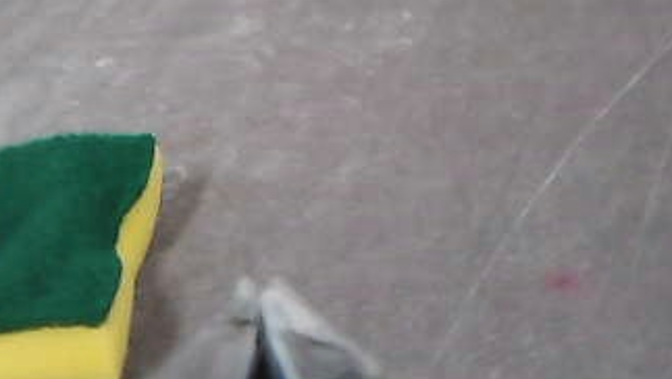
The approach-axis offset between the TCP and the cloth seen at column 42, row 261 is 14.9 cm.
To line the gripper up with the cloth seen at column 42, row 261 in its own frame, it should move 7.0 cm left and 7.5 cm down.
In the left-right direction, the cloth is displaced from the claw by 7.0 cm left.
